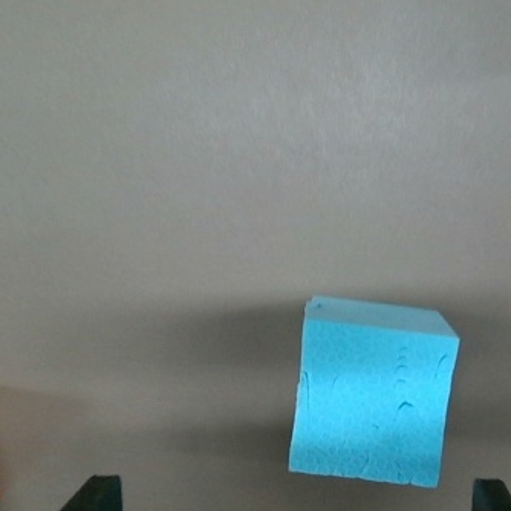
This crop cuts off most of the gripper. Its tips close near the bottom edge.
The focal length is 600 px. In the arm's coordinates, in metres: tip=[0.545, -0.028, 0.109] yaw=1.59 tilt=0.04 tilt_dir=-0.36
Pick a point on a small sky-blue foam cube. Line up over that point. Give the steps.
Small sky-blue foam cube: pixel (374, 390)
Spot straight below the gripper: (311, 415)
Offset right in the image ≈ 0.024 m
Offset up in the image ≈ 0.009 m
Image right, in the arm's axes = (cos(yaw), sin(yaw)) = (cos(1.59), sin(1.59)) = (-0.019, 1.000)
Image up, in the arm's axes = (-sin(yaw), cos(yaw)) = (-1.000, -0.019)
Move = offset right · image right + offset up · image up = 0.024 · (-0.019, 1.000) + 0.009 · (-1.000, -0.019) = (-0.009, 0.024) m
Goal = tip + move = (0.545, -0.028) + (-0.009, 0.024) = (0.536, -0.004) m
Length of the move = √((-0.009)² + 0.024²) = 0.026 m
Already lined up (within 0.02 m)? 0.026 ≥ 0.02, so no
